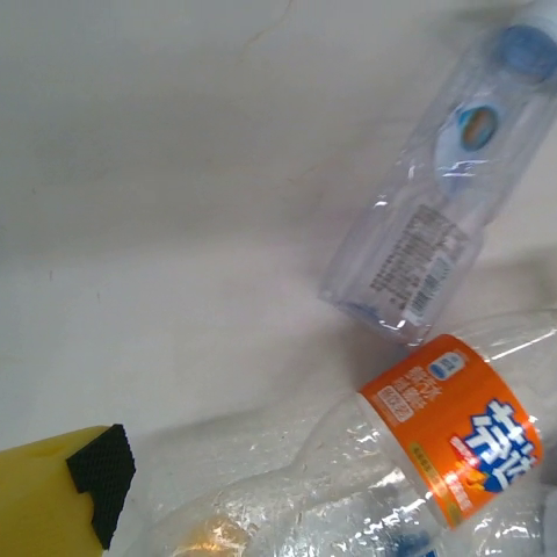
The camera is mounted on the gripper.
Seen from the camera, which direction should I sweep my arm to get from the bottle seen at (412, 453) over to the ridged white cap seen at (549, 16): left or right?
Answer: Right
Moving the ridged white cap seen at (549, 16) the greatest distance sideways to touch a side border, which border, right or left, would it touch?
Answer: Left
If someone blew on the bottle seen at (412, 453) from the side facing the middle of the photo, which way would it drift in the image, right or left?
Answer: Right
